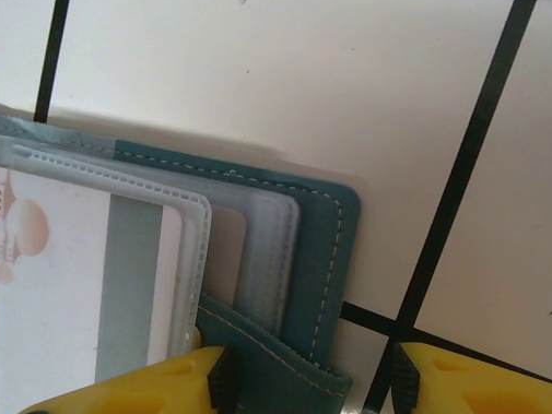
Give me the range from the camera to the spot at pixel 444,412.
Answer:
2.5 inches.
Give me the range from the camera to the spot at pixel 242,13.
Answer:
3.7 inches.
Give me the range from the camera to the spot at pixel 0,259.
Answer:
4.0 inches.
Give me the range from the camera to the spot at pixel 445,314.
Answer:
3.5 inches.
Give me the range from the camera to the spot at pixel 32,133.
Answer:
4.4 inches.
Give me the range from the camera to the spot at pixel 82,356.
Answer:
3.9 inches.
